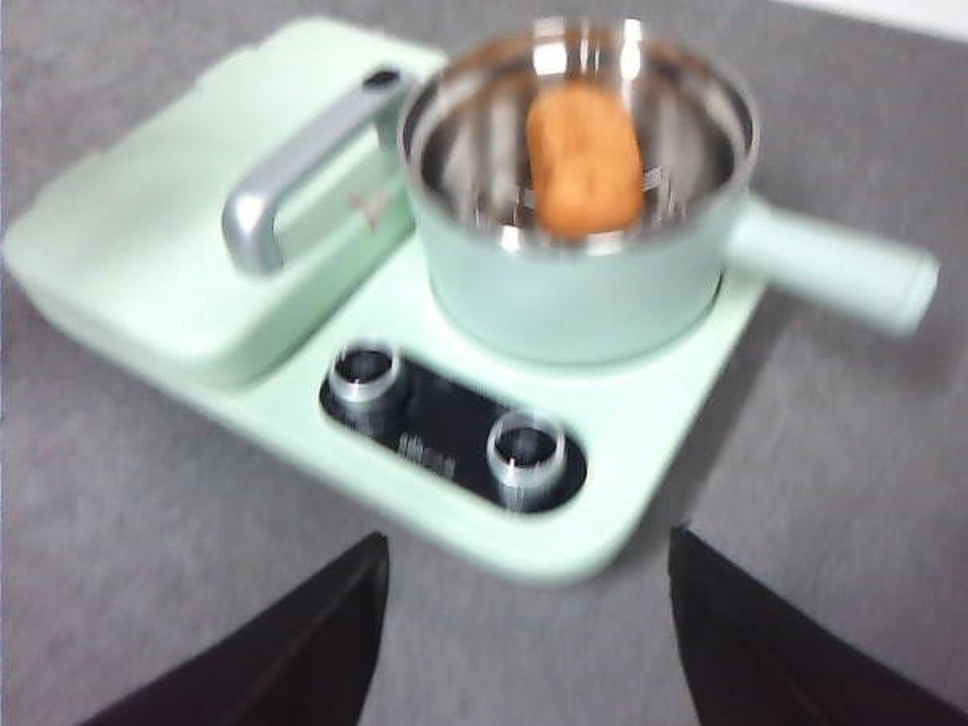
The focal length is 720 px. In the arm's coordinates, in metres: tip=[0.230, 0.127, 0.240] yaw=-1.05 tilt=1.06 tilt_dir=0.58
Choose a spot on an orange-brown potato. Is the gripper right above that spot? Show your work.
Orange-brown potato: pixel (581, 136)
Where the gripper would land: below the picture
Error right in the picture: about 0.016 m
Error up in the picture: about 0.226 m
Picture right, in the arm's axes = (cos(yaw), sin(yaw)) = (cos(-1.05), sin(-1.05)) = (0.498, -0.867)
Picture up, in the arm's axes = (-sin(yaw), cos(yaw)) = (0.867, 0.498)
Move = error right * picture right + error up * picture up = 0.016 * (0.498, -0.867) + 0.226 * (0.867, 0.498) = (0.204, 0.099) m
New position = tip + move = (0.230, 0.127) + (0.204, 0.099) = (0.434, 0.226) m
Distance to move = sqrt(0.204^2 + 0.099^2) = 0.227 m
Lined up (within 0.02 m)? 0.227 >= 0.02, so no
